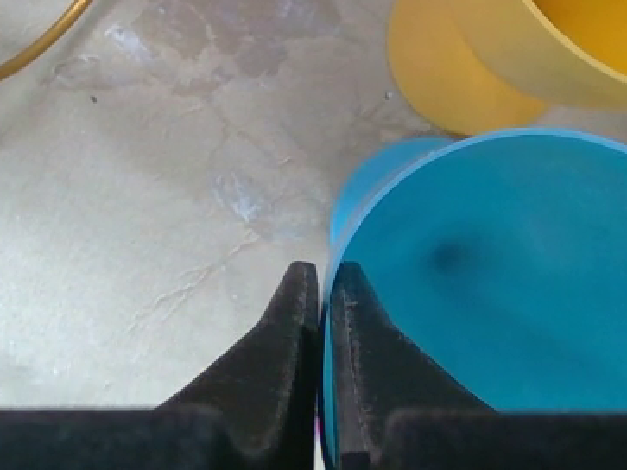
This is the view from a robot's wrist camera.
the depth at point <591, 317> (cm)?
15.4 cm.
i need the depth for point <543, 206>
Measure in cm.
14.9 cm.
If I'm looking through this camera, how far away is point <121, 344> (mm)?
301 mm.
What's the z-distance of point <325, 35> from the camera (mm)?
294 mm.
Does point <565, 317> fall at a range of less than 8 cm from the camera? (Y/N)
N.
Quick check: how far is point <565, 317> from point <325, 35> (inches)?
6.8 in.
